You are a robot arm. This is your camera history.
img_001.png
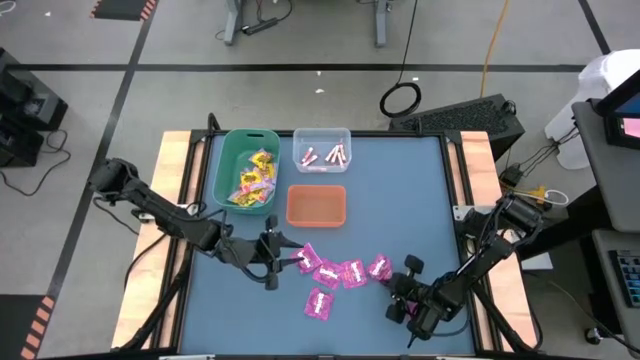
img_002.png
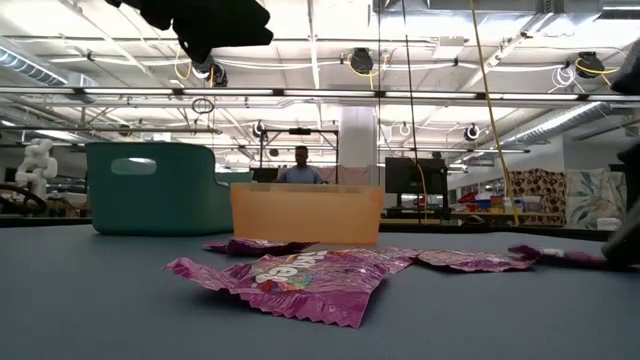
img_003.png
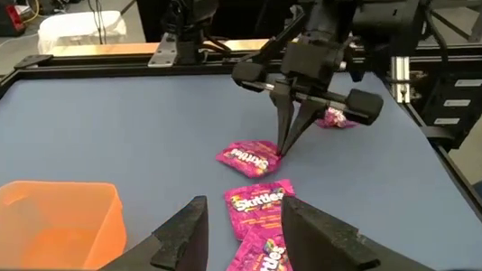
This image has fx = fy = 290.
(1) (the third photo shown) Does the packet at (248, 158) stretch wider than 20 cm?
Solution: No.
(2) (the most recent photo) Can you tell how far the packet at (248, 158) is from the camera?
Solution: 38.7 cm.
